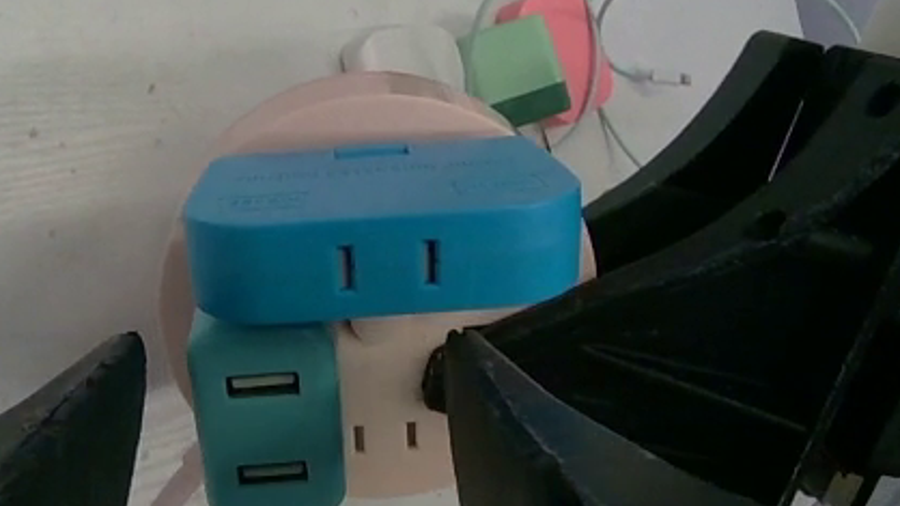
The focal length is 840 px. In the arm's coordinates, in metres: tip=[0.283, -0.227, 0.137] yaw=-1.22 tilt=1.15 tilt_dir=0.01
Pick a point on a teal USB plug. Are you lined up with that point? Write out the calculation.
Teal USB plug: at (265, 382)
Where the gripper would land if it went straight down: (297, 345)
Error right in the image ≈ -0.006 m
Error up in the image ≈ -0.006 m
Image right, in the arm's axes = (cos(yaw), sin(yaw)) = (cos(-1.22), sin(-1.22)) = (0.344, -0.939)
Image up, in the arm's axes = (-sin(yaw), cos(yaw)) = (0.939, 0.344)
Move = error right × image right + error up × image up = -0.006 × (0.344, -0.939) + (-0.006) × (0.939, 0.344) = (-0.008, 0.004) m
New position = tip + move = (0.283, -0.227) + (-0.008, 0.004) = (0.275, -0.223) m
Length of the move = √((-0.008)² + 0.004²) = 0.009 m
Lined up (within 0.02 m)? 0.009 < 0.02, so yes
